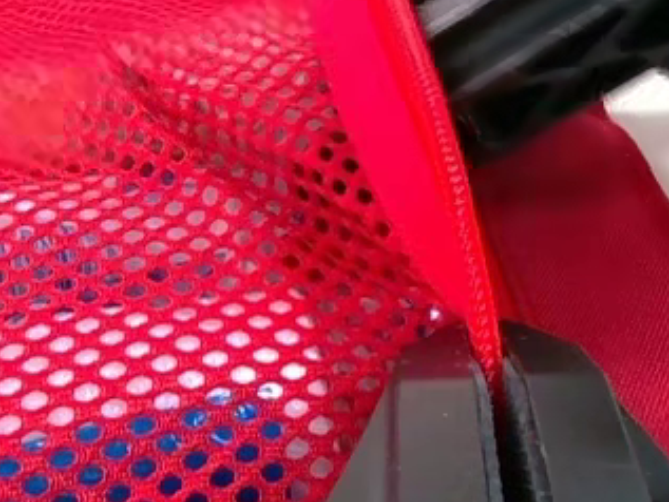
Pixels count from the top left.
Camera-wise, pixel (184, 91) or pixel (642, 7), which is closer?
pixel (642, 7)
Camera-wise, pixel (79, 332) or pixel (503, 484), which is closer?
pixel (503, 484)
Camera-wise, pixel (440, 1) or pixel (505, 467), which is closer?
pixel (505, 467)
